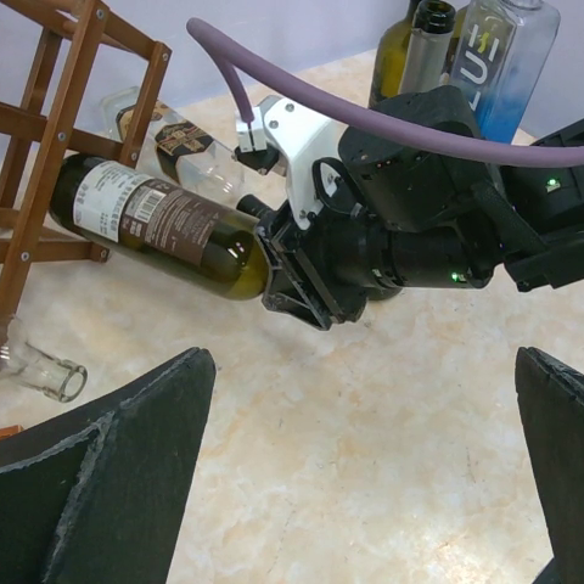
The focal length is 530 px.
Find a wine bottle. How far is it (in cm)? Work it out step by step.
Pixel: (116, 206)
Edge pixels: (147, 263), (180, 186)
Apparent size = sqrt((180 - 147)**2 + (263 - 186)**2) = 84 px
Actual size ~ 7.1 cm
Depth = focal length * actual size / apparent size = 530 * 7.1 / 84 = 44.8 cm
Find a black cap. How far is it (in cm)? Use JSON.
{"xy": [431, 24], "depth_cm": 35.9}
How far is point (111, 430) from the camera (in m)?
0.089
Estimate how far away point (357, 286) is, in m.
0.387
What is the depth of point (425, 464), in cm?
46.0
